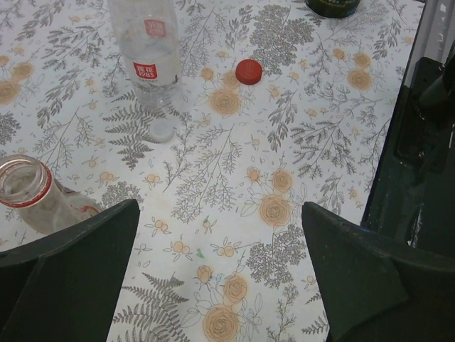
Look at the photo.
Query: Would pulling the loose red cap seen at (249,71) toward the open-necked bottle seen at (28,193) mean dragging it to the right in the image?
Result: no
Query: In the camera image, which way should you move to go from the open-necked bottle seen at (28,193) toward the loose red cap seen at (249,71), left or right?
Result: right
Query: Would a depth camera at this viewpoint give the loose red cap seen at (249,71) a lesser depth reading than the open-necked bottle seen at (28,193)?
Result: no
